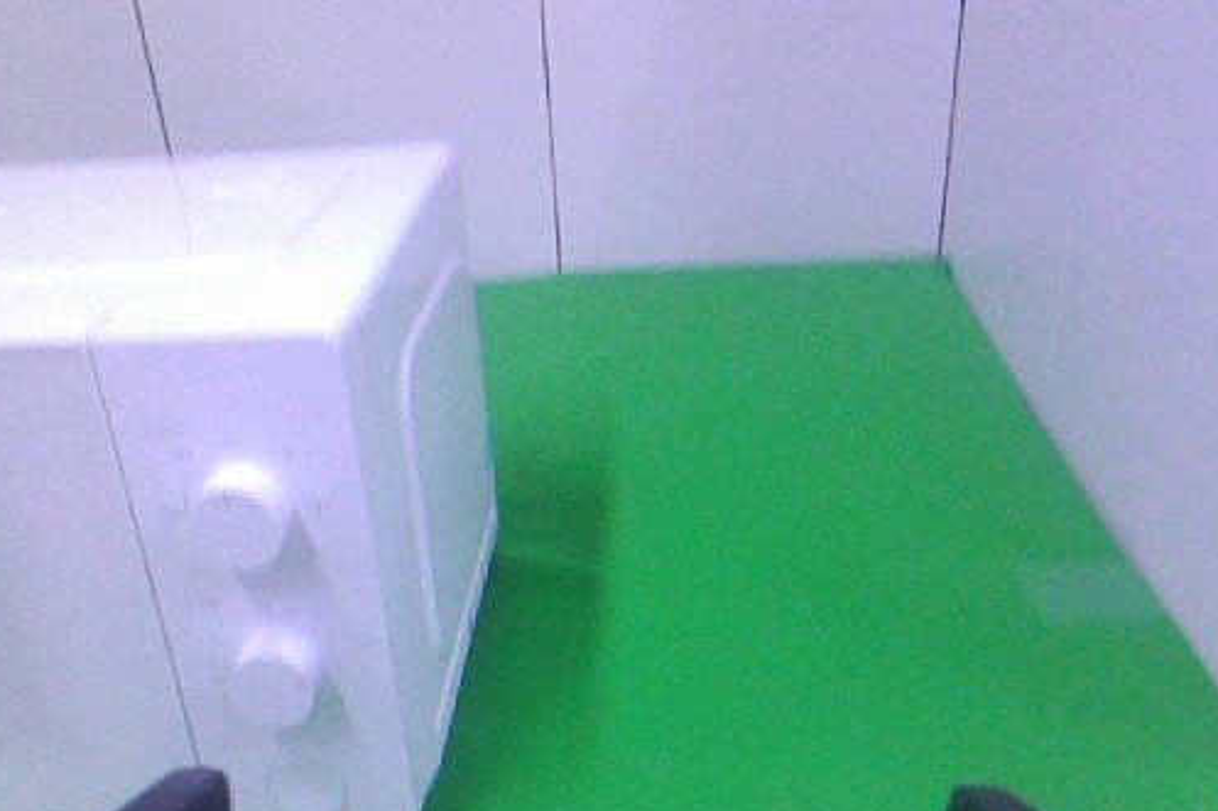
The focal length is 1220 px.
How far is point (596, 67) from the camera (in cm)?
108.3
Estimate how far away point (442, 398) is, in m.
0.61
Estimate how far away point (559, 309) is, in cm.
113.4
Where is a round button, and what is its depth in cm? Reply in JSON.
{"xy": [243, 508], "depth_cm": 45.8}
